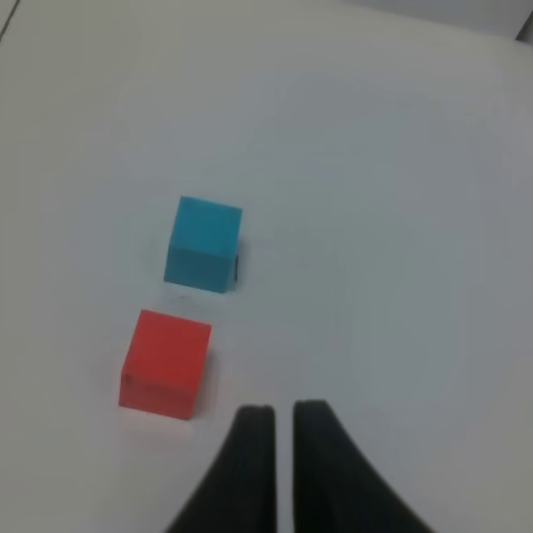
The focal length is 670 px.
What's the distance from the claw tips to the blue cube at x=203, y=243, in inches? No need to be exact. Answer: roughly 12 in
